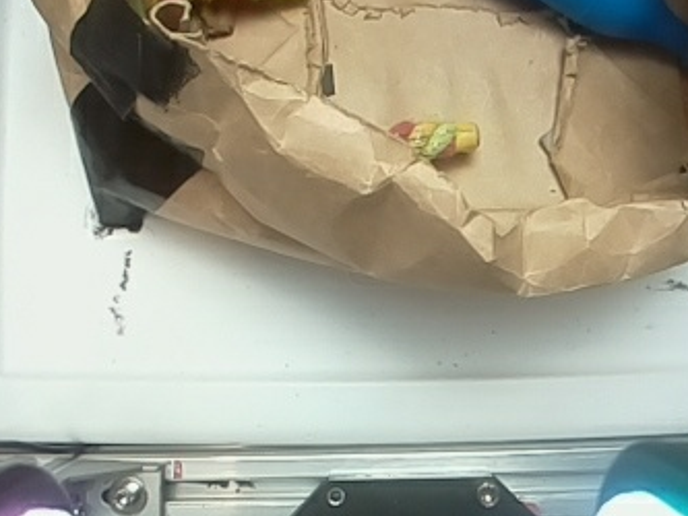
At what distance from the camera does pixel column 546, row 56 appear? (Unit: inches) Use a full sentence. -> Pixel column 546, row 56 has a depth from the camera of 12.0 in.
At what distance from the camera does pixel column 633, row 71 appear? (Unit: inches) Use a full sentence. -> Pixel column 633, row 71 has a depth from the camera of 11.9 in.
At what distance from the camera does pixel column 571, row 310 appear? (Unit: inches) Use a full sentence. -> Pixel column 571, row 310 has a depth from the camera of 11.6 in.
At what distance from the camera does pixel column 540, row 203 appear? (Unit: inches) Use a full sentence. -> Pixel column 540, row 203 has a depth from the camera of 11.8 in.
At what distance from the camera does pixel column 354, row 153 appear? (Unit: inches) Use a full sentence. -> Pixel column 354, row 153 has a depth from the camera of 7.4 in.
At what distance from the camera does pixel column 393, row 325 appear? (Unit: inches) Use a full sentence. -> Pixel column 393, row 325 has a depth from the camera of 11.5 in.
